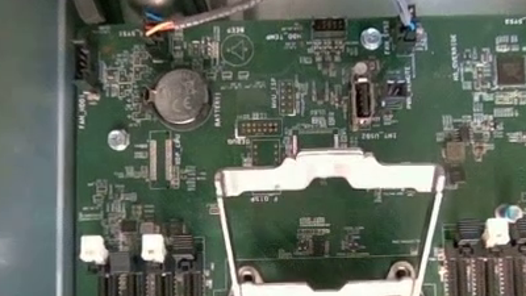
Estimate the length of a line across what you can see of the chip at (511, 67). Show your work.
Actual size ≈ 1.3 cm
Edge pixels: (511, 53), (511, 86)
Size in the image = 86 - 53 = 33 px
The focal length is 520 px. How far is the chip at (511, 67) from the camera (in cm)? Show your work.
Distance = focal length × actual size / size in the image = 520 × 1.3 / 33 = 20.5 cm
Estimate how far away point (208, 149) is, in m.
0.195
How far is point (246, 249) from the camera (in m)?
0.192
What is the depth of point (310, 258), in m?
0.192
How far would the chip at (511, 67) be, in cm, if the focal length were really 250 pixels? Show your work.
Distance = focal length × actual size / size in the image = 250 × 1.3 / 33 = 9.8 cm
